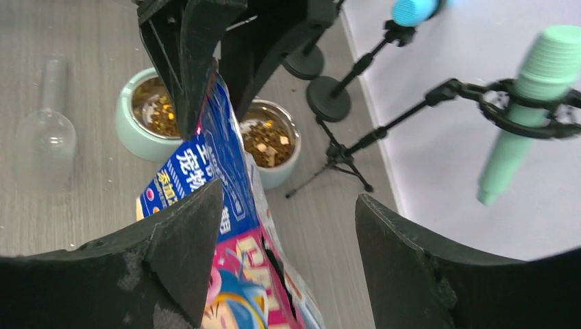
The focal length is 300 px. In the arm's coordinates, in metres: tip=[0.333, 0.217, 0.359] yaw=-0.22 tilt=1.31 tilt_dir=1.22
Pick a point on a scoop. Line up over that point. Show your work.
Scoop: at (45, 142)
Going straight down, the gripper lands at: (237, 227)
Error right in the image ≈ -0.207 m
Error up in the image ≈ 0.141 m
Image right, in the arm's axes = (cos(yaw), sin(yaw)) = (cos(-0.22), sin(-0.22)) = (0.976, -0.218)
Image up, in the arm's axes = (-sin(yaw), cos(yaw)) = (0.218, 0.976)
Move = error right × image right + error up × image up = -0.207 × (0.976, -0.218) + 0.141 × (0.218, 0.976) = (-0.171, 0.183) m
New position = tip + move = (0.333, 0.217) + (-0.171, 0.183) = (0.162, 0.400) m
Distance to move = √((-0.171)² + 0.183²) = 0.250 m
Lined up before moving (within 0.02 m)? 0.250 ≥ 0.02, so no
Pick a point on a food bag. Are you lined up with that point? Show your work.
Food bag: at (259, 298)
Going straight down, the gripper lands at: (237, 227)
Error right in the image ≈ 0.025 m
Error up in the image ≈ -0.049 m
Image right, in the arm's axes = (cos(yaw), sin(yaw)) = (cos(-0.22), sin(-0.22)) = (0.976, -0.218)
Image up, in the arm's axes = (-sin(yaw), cos(yaw)) = (0.218, 0.976)
Move = error right × image right + error up × image up = 0.025 × (0.976, -0.218) + (-0.049) × (0.218, 0.976) = (0.014, -0.053) m
New position = tip + move = (0.333, 0.217) + (0.014, -0.053) = (0.347, 0.164) m
Distance to move = √(0.014² + (-0.053)²) = 0.055 m
Lined up (within 0.02 m)? 0.055 ≥ 0.02, so no
